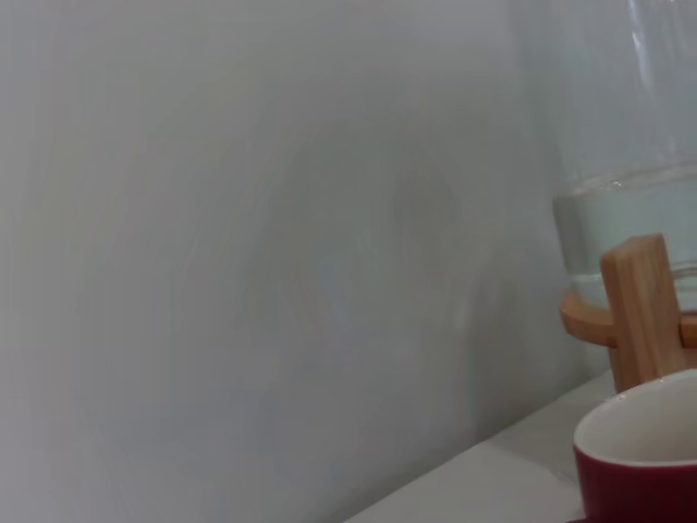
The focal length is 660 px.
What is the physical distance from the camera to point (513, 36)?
0.476 m

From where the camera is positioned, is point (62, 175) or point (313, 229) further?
point (313, 229)

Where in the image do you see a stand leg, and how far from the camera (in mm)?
[642,309], 274 mm

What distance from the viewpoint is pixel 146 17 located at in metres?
0.344

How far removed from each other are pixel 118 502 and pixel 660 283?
0.920 feet

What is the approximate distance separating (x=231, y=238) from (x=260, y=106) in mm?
78

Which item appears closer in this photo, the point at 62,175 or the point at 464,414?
the point at 62,175

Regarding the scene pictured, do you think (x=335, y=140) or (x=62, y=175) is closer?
(x=62, y=175)

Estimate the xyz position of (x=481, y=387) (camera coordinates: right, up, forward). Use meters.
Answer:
(0.099, -0.087, 0.470)

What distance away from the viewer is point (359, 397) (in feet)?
1.376

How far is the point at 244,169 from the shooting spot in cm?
37.5

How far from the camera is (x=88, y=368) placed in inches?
13.19

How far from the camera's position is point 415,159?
43.7 cm

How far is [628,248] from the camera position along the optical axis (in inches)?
10.84

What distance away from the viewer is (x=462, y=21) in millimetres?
456

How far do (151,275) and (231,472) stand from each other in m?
0.121

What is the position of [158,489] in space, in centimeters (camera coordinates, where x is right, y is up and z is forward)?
(-9.7, -12.0, 35.5)

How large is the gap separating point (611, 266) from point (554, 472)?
0.171m
